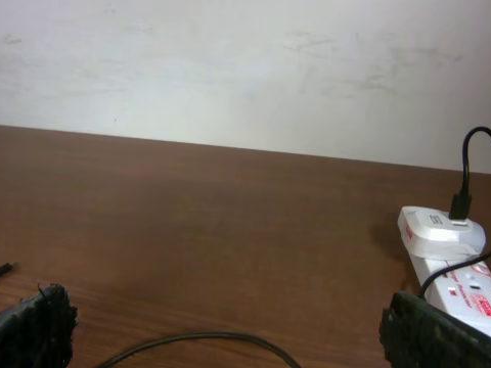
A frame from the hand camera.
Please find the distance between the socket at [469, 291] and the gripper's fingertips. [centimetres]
30.3 cm
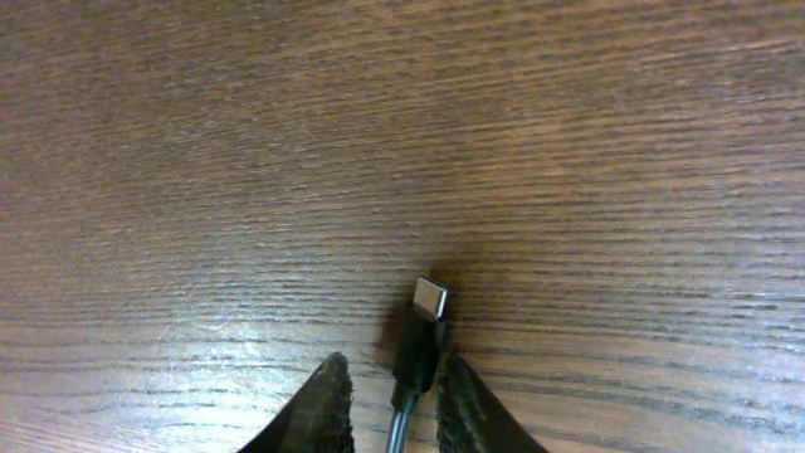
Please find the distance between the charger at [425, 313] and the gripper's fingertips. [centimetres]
1.6 cm
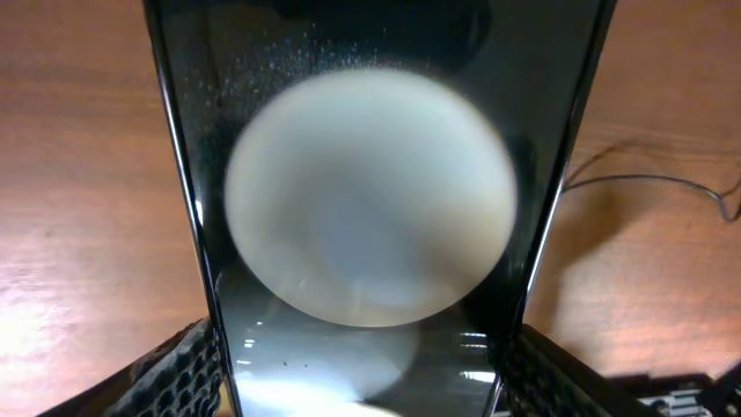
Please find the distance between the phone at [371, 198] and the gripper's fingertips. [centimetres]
4.2 cm
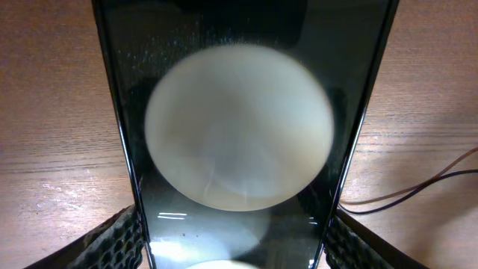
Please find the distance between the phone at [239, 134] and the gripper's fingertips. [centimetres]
4.0 cm
